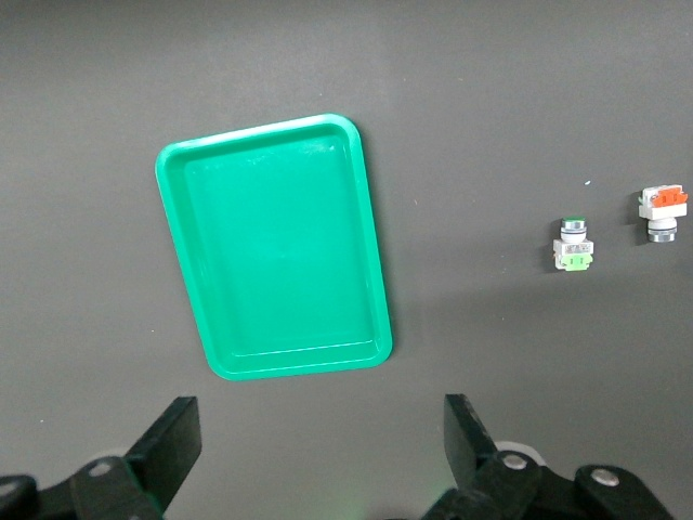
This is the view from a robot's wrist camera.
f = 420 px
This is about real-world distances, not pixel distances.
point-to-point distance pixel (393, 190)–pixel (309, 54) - 0.192 meters
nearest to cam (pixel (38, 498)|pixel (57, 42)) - Pixel (38, 498)
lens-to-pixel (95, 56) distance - 0.526 meters
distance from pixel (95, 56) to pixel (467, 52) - 0.460 meters
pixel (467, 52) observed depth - 0.483 meters
